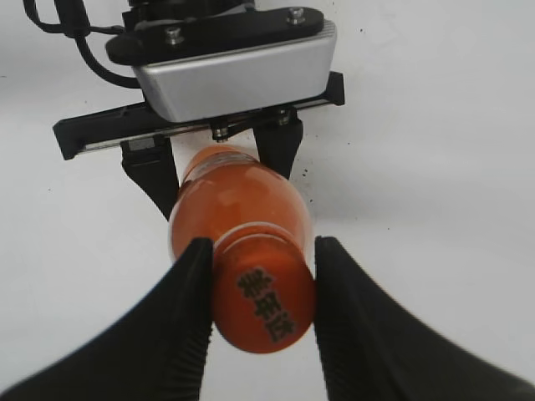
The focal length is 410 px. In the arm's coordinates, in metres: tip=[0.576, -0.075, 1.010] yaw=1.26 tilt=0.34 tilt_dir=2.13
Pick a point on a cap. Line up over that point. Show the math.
Cap: pixel (262, 305)
Spot straight below the gripper: (265, 271)
Offset right in the picture ≈ -0.004 m
Offset up in the picture ≈ -0.005 m
Picture right, in the arm's axes = (cos(yaw), sin(yaw)) = (cos(1.26), sin(1.26)) = (0.306, 0.952)
Picture up, in the arm's axes = (-sin(yaw), cos(yaw)) = (-0.952, 0.306)
Move = offset right * picture right + offset up * picture up = -0.004 * (0.306, 0.952) + (-0.005) * (-0.952, 0.306) = (0.004, -0.005) m
New position = tip + move = (0.576, -0.075) + (0.004, -0.005) = (0.580, -0.080) m
Distance to move = sqrt(0.004^2 + (-0.005)^2) = 0.006 m
Lined up before the move (within 0.02 m)? 0.006 < 0.02, so yes
